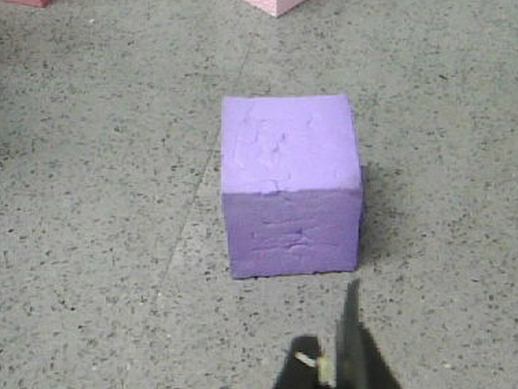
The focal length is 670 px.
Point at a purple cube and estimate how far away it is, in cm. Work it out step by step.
Location: (290, 157)
Edges: (289, 97), (294, 272)
Span in pixels = √((294 - 289)² + (272 - 97)²) = 175 px
Real span ≈ 8.0 cm
Distance = focal length × real span / span in pixels = 670 × 8.0 / 175 = 30.6 cm
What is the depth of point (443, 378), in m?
0.282
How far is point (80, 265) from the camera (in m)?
0.319
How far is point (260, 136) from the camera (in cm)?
29.3
